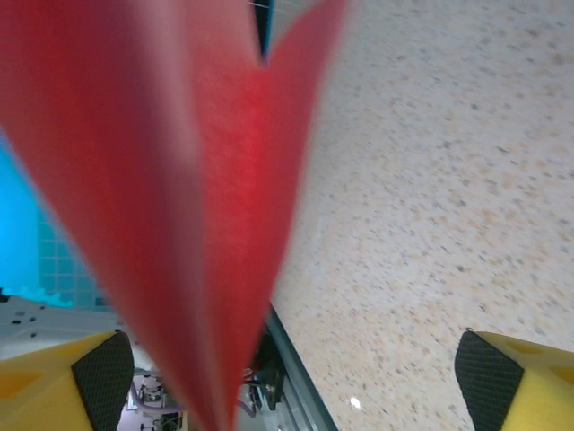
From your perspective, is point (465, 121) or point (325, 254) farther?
point (325, 254)

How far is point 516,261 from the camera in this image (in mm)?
165

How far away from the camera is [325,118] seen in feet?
1.273

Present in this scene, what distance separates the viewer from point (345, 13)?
35.7cm

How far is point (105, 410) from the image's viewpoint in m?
0.082

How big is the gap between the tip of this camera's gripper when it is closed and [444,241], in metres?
0.150

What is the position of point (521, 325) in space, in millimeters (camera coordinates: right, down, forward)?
(108, 49, 160)

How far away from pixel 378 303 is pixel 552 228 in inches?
5.51

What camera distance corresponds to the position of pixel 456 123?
0.206 metres

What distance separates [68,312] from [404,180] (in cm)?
40.7

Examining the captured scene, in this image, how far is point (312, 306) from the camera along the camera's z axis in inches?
15.16

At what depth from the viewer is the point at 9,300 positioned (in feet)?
1.285

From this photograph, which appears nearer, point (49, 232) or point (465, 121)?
point (465, 121)

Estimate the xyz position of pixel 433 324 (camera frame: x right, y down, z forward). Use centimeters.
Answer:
(8.8, 6.4, 21.3)

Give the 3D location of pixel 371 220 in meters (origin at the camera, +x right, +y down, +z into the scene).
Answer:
(0.068, 0.001, 0.285)

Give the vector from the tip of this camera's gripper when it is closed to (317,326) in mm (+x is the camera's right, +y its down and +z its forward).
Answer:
(29, 79, 278)

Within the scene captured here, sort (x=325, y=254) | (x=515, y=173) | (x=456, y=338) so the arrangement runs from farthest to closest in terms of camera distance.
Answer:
(x=325, y=254), (x=456, y=338), (x=515, y=173)

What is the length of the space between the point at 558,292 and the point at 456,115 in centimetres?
11.1

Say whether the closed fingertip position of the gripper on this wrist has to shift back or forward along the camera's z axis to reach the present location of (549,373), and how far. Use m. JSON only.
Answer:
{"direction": "back", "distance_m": 0.027}

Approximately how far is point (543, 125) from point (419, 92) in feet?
0.320

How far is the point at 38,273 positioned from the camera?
25.63 inches

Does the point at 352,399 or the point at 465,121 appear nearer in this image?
the point at 465,121

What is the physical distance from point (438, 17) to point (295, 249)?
11.58 inches

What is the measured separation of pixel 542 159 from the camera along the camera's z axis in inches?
6.16

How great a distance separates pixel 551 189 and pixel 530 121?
34mm

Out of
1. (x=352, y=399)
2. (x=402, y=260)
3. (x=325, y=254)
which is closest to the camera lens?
(x=402, y=260)

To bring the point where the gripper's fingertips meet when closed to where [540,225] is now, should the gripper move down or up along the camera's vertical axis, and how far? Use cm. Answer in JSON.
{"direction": "up", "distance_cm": 3.2}
